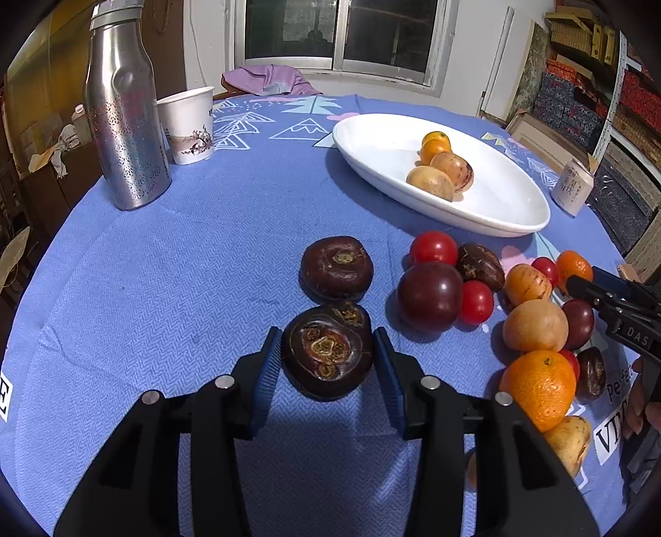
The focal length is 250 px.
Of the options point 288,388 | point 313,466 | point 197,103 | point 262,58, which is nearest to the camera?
point 313,466

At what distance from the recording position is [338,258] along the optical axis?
0.139m

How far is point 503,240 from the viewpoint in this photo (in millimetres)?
198

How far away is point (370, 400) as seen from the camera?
0.358 feet

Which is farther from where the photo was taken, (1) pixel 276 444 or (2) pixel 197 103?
(2) pixel 197 103

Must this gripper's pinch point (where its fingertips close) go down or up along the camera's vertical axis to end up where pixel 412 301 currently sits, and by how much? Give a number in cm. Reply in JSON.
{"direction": "up", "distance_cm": 2.1}

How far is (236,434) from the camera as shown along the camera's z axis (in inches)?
2.46

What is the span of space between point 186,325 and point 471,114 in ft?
5.615

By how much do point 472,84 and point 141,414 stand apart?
1.720 m

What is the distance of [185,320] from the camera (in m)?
0.127

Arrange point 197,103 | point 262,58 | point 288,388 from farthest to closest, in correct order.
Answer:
point 262,58 → point 197,103 → point 288,388

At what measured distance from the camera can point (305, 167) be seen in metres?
0.241

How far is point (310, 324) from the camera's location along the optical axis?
11.1cm

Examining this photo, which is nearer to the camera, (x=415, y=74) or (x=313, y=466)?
(x=313, y=466)

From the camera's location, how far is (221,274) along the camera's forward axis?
0.150m

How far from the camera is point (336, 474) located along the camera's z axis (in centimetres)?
8.5

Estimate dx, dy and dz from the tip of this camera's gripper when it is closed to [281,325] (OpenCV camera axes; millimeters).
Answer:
(-24, -6, 1)

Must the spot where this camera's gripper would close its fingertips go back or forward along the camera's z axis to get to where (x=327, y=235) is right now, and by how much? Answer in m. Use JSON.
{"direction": "forward", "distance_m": 0.049}

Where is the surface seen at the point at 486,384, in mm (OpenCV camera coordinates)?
(92, 64, 115)

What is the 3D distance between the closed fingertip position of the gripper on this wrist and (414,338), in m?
0.049

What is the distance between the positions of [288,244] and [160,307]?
0.312 ft

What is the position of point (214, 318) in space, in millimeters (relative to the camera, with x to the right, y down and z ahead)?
(-63, 26, 130)

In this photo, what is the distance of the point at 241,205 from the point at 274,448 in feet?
0.577

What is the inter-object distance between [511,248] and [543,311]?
0.113 metres

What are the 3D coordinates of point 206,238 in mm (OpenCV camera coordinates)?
(-87, -24, 169)

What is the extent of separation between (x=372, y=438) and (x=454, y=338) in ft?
0.247

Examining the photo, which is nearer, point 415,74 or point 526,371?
point 526,371
